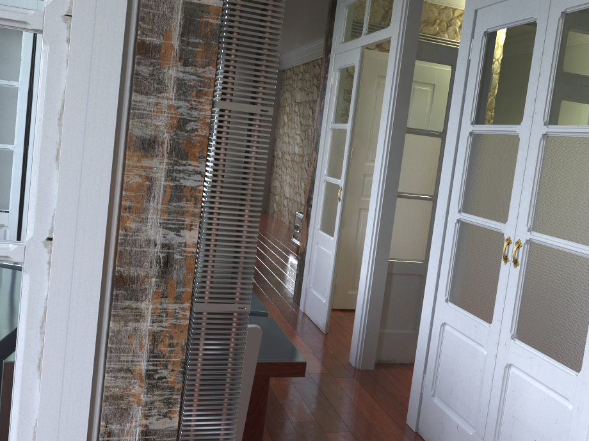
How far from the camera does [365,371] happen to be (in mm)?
3781

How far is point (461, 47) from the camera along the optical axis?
2.83 meters

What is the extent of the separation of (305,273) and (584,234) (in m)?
3.00

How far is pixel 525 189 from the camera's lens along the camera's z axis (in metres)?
2.35

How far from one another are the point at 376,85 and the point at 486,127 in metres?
2.34

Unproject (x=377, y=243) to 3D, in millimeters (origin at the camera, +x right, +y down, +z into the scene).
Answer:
(535, 145, 3680)

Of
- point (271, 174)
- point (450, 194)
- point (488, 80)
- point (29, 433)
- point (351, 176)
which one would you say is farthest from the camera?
point (271, 174)

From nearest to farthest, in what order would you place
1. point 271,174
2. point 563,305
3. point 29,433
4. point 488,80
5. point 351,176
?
point 29,433, point 563,305, point 488,80, point 351,176, point 271,174

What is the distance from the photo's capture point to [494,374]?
2.47 metres

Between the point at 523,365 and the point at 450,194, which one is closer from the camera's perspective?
the point at 523,365

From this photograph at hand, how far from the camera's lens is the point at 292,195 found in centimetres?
969

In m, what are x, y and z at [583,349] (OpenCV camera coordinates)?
(1.02, 0.45, 2.04)

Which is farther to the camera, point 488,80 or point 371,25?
point 371,25

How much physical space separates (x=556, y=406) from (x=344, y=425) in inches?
46.6

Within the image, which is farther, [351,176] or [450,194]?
[351,176]

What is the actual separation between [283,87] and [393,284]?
752 centimetres

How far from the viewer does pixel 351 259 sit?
5029mm

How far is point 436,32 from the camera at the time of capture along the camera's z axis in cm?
493

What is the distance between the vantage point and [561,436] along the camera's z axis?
2.12 m

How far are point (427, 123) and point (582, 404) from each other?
2172 millimetres

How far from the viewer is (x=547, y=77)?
2260 mm

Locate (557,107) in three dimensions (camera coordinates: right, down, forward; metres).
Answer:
(1.03, -0.44, 2.22)
